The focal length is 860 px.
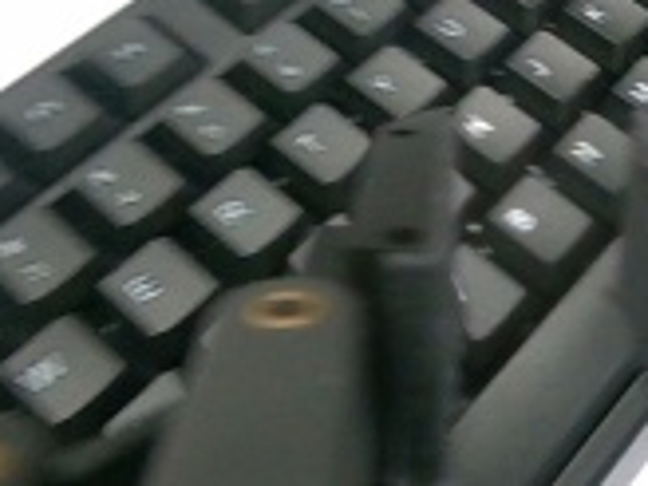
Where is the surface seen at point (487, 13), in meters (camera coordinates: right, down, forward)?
(0.033, -0.045, 0.167)

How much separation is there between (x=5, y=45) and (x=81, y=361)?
0.09 m

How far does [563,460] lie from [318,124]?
0.07 meters

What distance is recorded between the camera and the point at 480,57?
0.535 ft

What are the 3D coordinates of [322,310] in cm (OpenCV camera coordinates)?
(0.0, 0.6, 7.8)

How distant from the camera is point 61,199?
157 millimetres

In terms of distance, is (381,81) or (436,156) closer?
(436,156)

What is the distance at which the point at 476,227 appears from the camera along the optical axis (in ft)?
0.49

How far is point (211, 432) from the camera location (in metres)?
0.07

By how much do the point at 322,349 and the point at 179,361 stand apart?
0.240 ft

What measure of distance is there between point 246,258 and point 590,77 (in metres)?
0.07

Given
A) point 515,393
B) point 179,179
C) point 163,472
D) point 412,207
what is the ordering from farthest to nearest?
1. point 179,179
2. point 515,393
3. point 412,207
4. point 163,472

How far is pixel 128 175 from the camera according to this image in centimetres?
15.5

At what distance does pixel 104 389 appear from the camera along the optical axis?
137 millimetres

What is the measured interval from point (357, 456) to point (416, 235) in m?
0.03

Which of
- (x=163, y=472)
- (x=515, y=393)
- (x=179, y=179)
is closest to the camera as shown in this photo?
(x=163, y=472)

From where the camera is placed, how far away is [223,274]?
0.485 ft

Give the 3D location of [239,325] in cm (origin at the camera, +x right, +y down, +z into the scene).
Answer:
(-0.7, 0.7, 7.7)

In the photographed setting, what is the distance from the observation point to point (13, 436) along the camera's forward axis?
2.67 inches

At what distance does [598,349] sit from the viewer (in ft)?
0.44

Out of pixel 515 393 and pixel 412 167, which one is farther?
pixel 515 393

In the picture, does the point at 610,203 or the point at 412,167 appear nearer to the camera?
the point at 412,167

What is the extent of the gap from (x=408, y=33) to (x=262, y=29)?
2.9 cm
